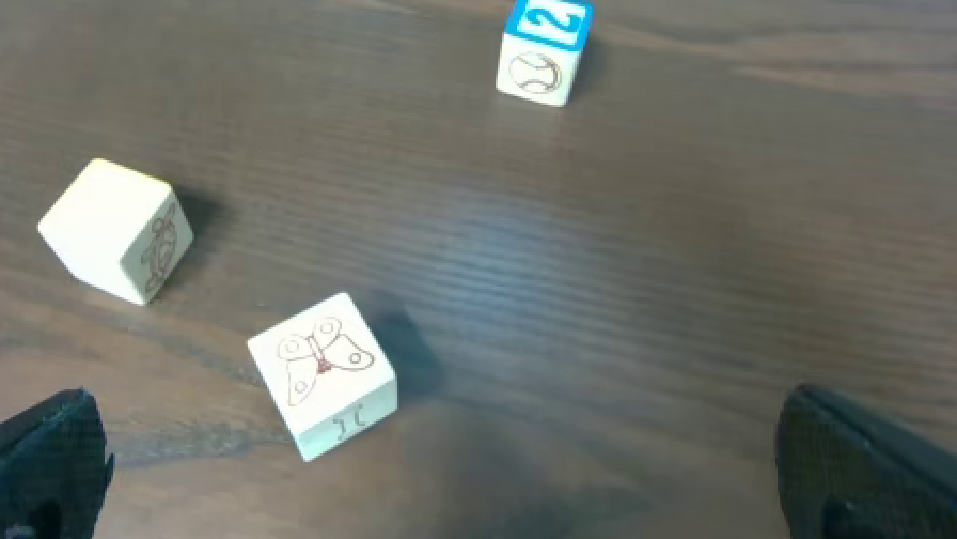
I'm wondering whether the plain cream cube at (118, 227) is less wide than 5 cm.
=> yes
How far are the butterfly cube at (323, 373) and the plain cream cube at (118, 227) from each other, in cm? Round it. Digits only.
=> 8
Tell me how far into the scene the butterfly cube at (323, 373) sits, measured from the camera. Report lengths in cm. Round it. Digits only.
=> 18
